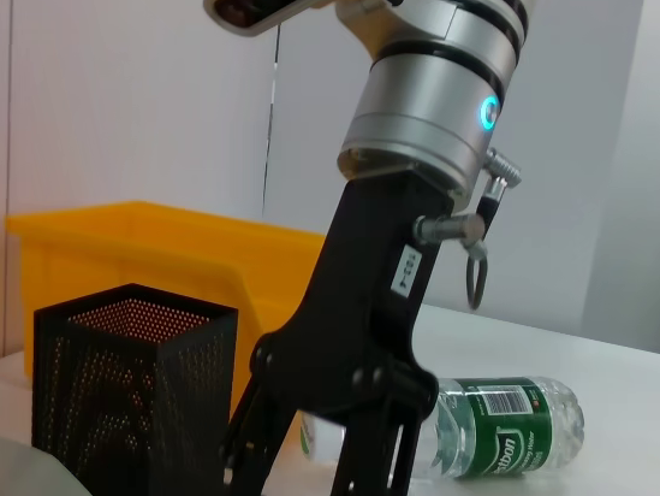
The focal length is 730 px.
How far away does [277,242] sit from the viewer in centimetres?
56.4

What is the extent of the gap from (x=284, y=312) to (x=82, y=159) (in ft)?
0.718

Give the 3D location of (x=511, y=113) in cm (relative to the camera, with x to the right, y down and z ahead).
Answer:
(20.1, -14.8, 81.5)

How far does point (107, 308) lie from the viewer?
0.397 m

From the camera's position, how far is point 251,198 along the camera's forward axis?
2.997 ft

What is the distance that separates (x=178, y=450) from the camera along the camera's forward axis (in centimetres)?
35.8

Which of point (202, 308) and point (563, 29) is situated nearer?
point (202, 308)

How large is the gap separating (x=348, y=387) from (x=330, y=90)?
26.04 inches

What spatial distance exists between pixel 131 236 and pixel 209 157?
0.713ft

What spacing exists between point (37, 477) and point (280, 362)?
0.448 feet

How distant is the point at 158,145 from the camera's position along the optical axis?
71.4 centimetres

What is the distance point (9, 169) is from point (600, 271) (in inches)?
88.76

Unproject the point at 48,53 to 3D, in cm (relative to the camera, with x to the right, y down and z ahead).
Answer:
(-21.4, -14.8, 56.5)

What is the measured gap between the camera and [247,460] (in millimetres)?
290

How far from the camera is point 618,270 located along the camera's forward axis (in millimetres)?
2463

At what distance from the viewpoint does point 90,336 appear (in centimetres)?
33.5

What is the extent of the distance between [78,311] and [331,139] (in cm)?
55.7

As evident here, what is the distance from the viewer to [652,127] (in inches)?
92.60

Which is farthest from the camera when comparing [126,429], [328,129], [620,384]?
[328,129]

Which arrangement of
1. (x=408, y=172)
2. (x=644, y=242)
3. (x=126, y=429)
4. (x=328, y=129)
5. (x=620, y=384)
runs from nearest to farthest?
1. (x=408, y=172)
2. (x=126, y=429)
3. (x=620, y=384)
4. (x=328, y=129)
5. (x=644, y=242)

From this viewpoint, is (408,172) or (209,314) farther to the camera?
(209,314)

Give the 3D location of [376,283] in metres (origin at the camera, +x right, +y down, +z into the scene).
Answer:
(0.018, 0.013, 0.273)

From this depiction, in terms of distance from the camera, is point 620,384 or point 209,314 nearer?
point 209,314
